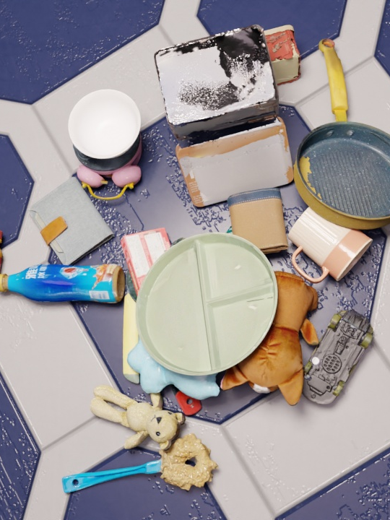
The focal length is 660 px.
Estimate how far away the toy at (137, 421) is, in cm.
104.6
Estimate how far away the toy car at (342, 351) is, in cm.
103.1
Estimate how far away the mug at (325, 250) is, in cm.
104.7
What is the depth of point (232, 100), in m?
0.979
